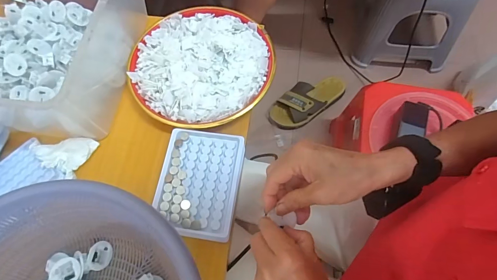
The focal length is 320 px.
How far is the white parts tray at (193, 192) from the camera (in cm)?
39.8
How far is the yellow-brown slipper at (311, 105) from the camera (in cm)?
99.6
